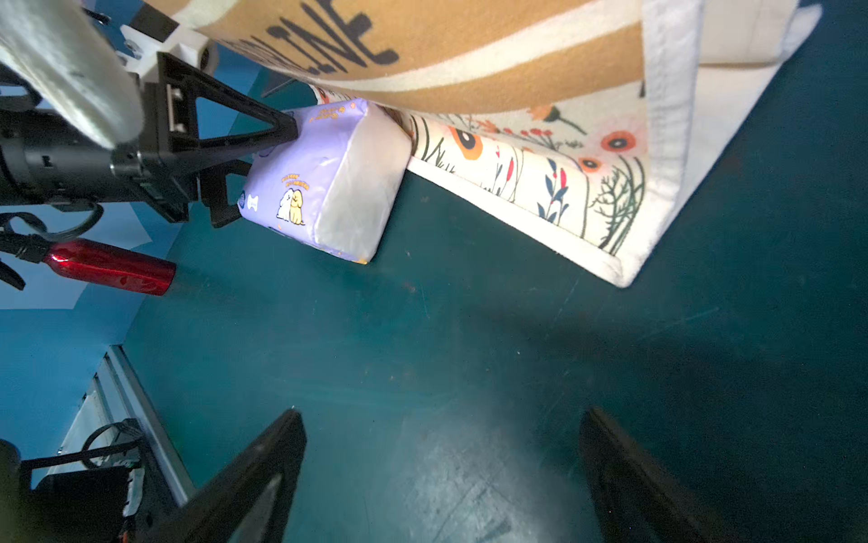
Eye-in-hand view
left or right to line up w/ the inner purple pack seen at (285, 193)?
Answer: Left, no doubt.
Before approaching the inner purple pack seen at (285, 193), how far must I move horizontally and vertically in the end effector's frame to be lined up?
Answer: It's 11 centimeters left and 3 centimeters up.
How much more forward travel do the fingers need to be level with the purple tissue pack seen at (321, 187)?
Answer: Roughly 14 centimeters.
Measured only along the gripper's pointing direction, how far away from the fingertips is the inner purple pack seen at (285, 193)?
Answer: Approx. 15 centimeters.
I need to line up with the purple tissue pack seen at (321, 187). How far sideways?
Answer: Just about 8 centimeters left.
